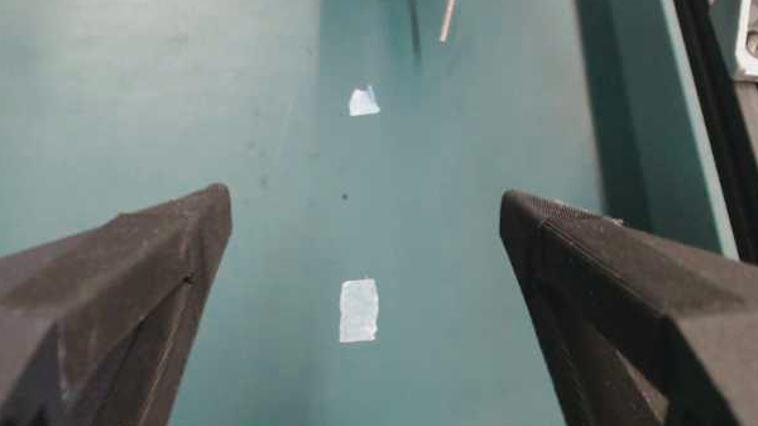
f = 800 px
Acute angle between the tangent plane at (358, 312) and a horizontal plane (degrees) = 1
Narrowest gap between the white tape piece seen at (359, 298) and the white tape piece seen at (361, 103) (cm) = 5.8
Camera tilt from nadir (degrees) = 32
